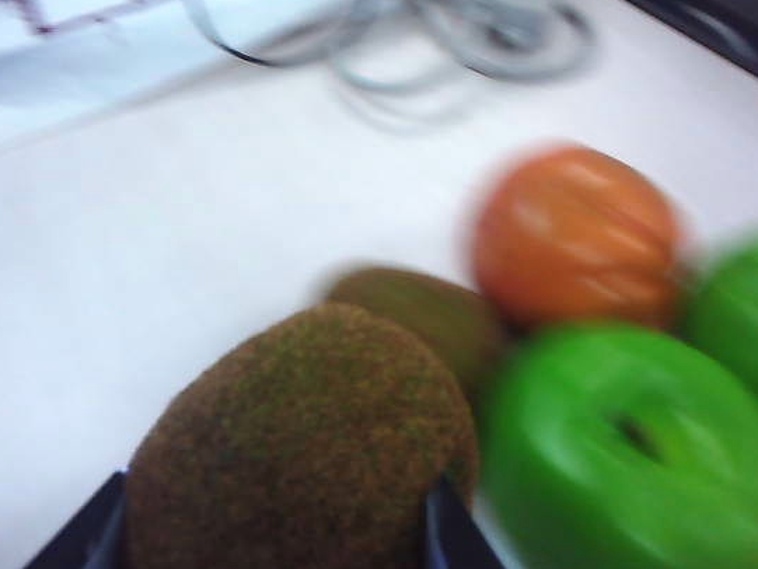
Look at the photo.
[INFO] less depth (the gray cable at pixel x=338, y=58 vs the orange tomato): orange tomato
